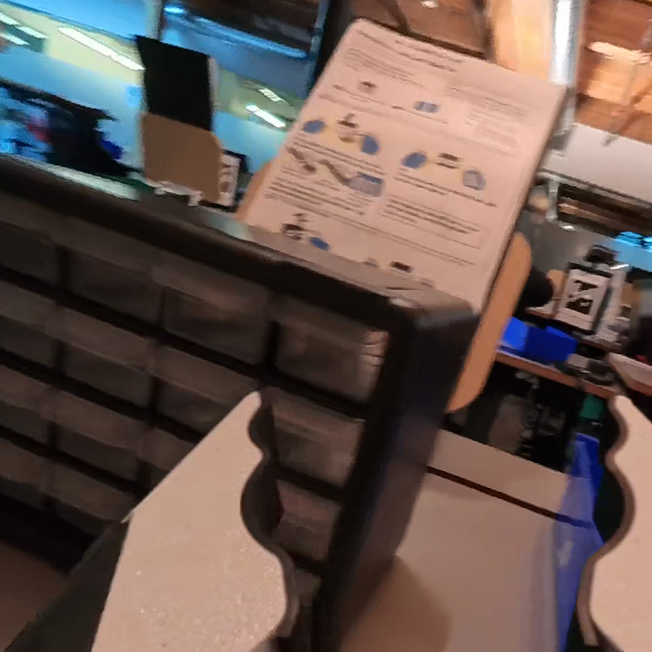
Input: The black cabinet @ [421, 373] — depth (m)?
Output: 0.251 m
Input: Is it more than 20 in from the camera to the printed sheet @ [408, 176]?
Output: yes
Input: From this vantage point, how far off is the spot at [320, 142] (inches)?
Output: 27.7 in
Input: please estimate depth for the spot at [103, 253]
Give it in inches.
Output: 11.5 in
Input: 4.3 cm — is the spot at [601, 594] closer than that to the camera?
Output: no
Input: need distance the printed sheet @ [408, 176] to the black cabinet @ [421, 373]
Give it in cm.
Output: 45.4 cm
